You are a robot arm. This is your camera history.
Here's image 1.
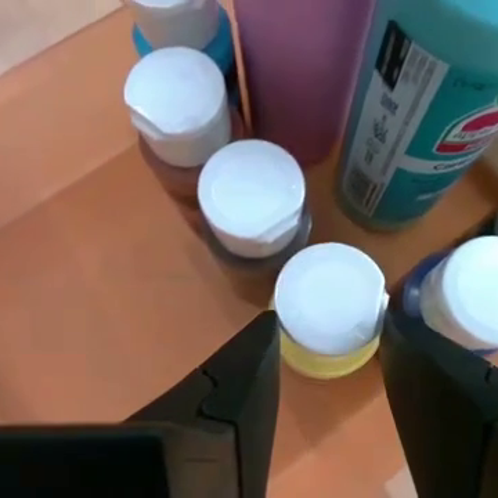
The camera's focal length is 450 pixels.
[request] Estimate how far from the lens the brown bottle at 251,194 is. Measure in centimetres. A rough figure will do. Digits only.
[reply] 11
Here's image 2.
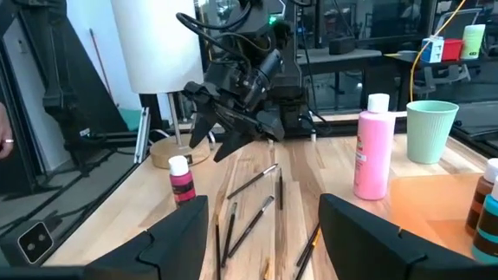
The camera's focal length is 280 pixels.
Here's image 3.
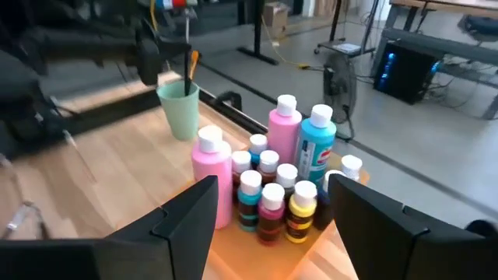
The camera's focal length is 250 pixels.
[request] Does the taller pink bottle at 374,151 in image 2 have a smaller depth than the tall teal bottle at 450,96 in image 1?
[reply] no
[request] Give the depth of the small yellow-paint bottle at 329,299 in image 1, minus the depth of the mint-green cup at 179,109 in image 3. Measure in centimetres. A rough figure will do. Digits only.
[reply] -39
